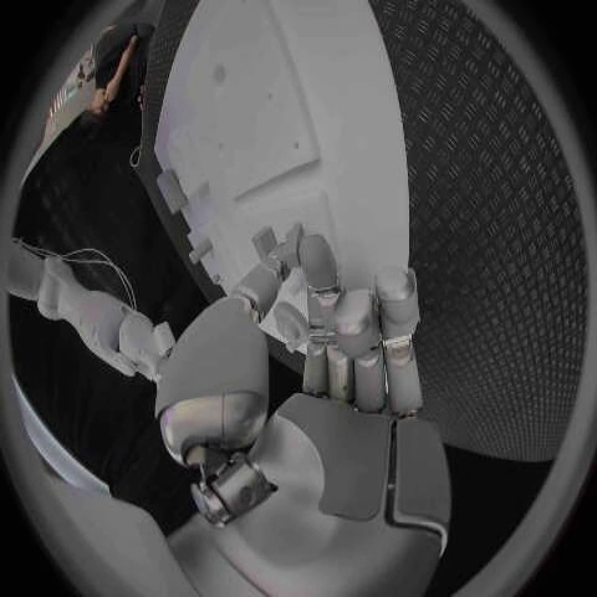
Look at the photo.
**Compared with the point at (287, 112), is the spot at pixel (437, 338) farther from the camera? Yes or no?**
yes

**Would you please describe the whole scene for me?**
A grey robotic hand with jointed fingers fills the lower middle of a fisheye view, reaching toward a large pale panel with raised and recessed areas. Another robotic hand or arm with thin wires comes in from the left, and a dark, textured surface lies to the right. Part of a person's arm can be seen at the upper left.

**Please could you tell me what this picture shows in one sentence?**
It shows a wide-angle, mostly grey view of a mechanical hand with its fingers near a light-coloured moulded panel, with a second robotic limb at the left.

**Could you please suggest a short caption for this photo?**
Robot hand reaching toward a pale panel

